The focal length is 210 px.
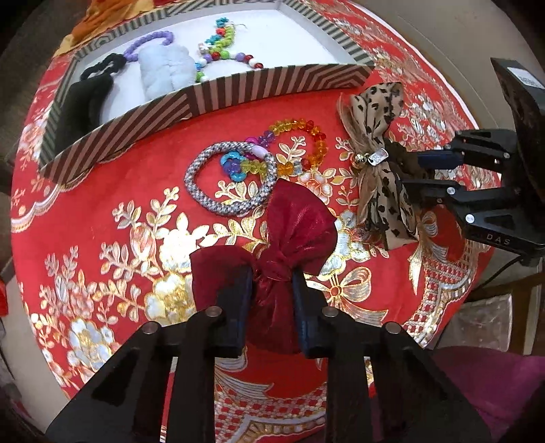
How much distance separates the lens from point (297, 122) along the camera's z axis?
0.15 m

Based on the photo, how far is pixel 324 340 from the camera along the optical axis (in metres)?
0.07

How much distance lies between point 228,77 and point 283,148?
6.9cm

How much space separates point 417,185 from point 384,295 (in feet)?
0.30

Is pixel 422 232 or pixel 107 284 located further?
pixel 422 232

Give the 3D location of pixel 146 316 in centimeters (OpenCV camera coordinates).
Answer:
(-8.6, 6.5, 11.7)

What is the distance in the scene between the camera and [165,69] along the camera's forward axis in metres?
0.12

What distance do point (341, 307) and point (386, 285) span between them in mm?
43

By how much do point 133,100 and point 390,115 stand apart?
0.23m

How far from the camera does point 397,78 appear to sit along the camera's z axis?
20.7cm

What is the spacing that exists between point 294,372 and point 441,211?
20.7 centimetres

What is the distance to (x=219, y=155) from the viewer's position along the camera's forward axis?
145 millimetres

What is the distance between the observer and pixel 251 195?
0.467ft

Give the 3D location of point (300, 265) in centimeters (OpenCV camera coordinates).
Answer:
(1.8, 2.5, 12.0)

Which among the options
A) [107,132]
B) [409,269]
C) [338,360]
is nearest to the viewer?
[338,360]

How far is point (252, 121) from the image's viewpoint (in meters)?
0.15

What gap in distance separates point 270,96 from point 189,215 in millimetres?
122

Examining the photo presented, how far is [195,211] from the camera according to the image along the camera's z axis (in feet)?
0.45

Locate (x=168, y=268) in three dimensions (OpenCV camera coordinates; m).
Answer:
(-0.068, 0.030, 0.126)

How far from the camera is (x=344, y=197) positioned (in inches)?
6.00

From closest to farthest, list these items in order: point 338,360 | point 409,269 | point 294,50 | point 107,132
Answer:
point 338,360 → point 107,132 → point 409,269 → point 294,50

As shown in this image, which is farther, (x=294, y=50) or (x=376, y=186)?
(x=294, y=50)
